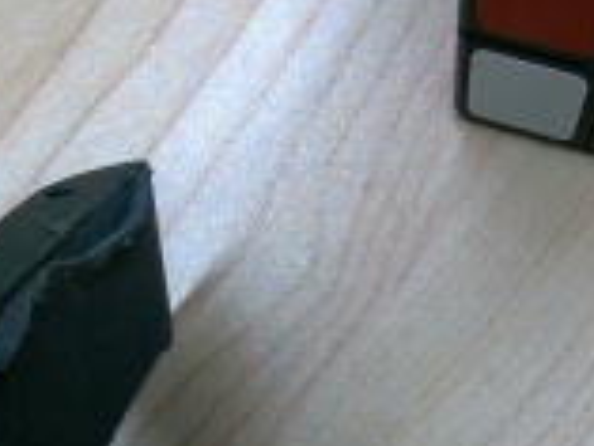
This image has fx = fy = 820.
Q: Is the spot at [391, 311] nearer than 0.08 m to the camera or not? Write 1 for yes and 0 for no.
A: 0
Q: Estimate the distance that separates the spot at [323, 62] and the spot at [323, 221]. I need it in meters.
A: 0.025
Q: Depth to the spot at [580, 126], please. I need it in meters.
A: 0.097
